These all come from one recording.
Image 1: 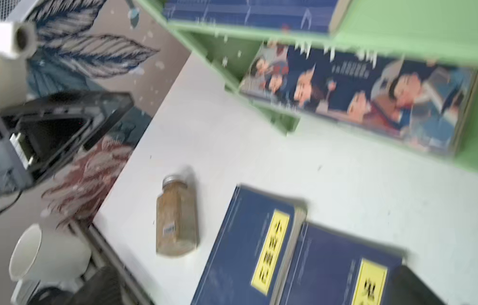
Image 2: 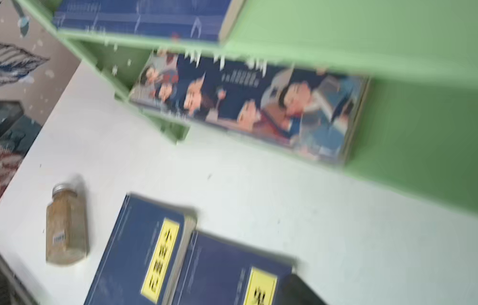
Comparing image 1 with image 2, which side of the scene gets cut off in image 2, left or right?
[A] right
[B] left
B
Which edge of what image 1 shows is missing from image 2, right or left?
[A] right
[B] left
B
